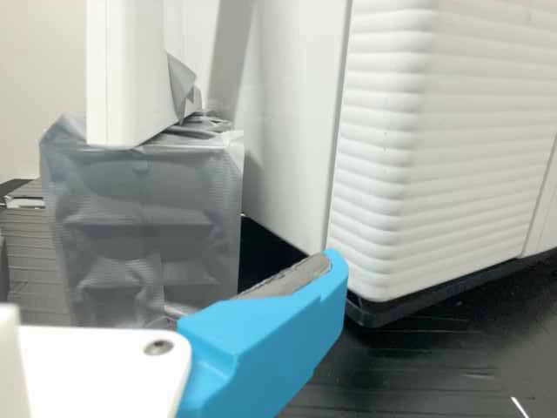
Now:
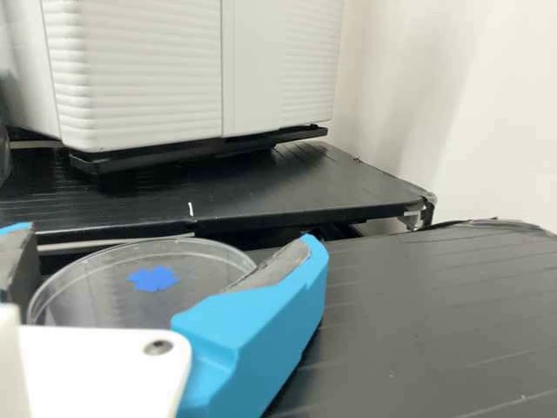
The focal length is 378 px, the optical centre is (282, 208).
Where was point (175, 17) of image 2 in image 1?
[523, 100]
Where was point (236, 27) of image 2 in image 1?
out of view
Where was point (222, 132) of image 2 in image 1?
[522, 251]
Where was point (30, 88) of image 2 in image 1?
[281, 184]
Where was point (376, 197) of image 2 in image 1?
out of view
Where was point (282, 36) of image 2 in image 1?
out of view
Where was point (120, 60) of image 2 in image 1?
[443, 173]
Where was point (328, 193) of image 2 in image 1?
out of view
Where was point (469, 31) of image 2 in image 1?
out of view
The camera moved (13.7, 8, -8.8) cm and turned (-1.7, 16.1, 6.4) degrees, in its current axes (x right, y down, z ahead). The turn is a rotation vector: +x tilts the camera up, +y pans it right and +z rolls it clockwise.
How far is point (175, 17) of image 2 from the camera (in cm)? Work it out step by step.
Same point in image 1: (523, 100)
Lens distortion: small
Corrected for the turn = (523, 100) rotated by (1.7, -16.1, -6.4) degrees = (383, 83)
Parallax in x = 383 − 175 = 208 px
Pixels from centre = 383 − 282 = 101 px
Depth = (focal length × move right − pixels from centre × move ahead) / parallax = (378 × 13.7 − 101 × (-8.8)) / 208 = (5178.6 − (-888.8)) / 208 = 6067.4 / 208 = 29.2 cm
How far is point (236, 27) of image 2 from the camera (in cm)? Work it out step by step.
Same point in image 1: out of view, so can't triangulate
Depth by eye ≈ 34.3 cm
